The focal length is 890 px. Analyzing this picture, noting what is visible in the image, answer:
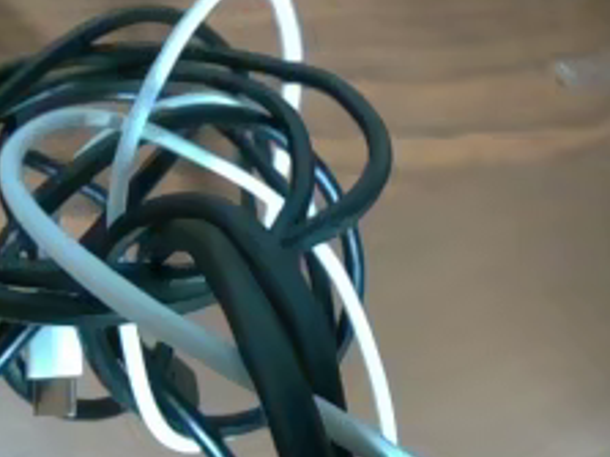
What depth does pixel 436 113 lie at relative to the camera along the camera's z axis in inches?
16.14

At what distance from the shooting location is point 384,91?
0.394 m

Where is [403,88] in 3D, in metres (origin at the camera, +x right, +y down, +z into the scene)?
(0.045, -0.063, 0.400)

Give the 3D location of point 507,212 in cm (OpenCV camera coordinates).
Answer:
(9.9, -0.8, 43.1)

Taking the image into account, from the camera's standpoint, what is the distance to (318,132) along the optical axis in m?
0.376

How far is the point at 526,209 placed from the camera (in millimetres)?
437

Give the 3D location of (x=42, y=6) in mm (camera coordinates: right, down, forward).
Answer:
(-92, -78, 318)

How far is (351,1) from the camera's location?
38.8cm

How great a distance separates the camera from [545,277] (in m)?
0.442

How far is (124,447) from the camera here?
327mm

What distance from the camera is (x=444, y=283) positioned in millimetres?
408

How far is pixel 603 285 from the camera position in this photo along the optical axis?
464 mm
